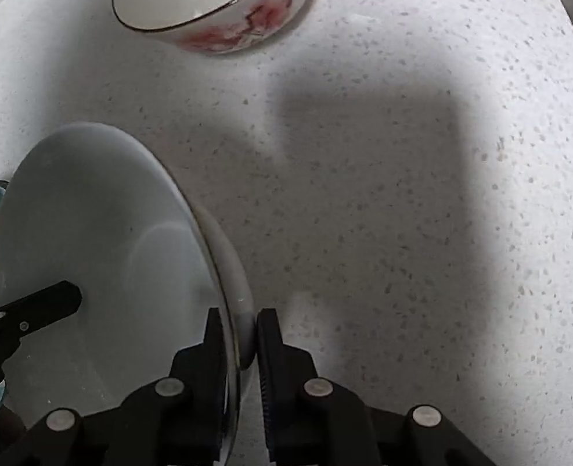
Q: Which has the larger distance to the camera, the surface at (245, 217) or the plain white plate near (103, 243)?
A: The surface at (245, 217)
Q: how far away is the surface at (238, 139) from the camera in this shot
Round it.
A: 18 centimetres
Q: How far do you reckon the surface at (407, 76) is from the plain white plate near (103, 243)? Round it.
A: 17 centimetres
Q: Relative to the camera, is the surface at (259, 78) farther off than the surface at (499, 121)? Answer yes or no.
A: Yes
Q: Is distance camera to the surface at (407, 76) smaller than 20 centimetres? Answer yes or no.
A: Yes
Q: Distance of the surface at (320, 309) relative to the surface at (410, 283)? Round it.
A: 4 centimetres
Q: Between the surface at (245, 217) and the surface at (238, 139), how far is it? Round it.
A: 4 centimetres
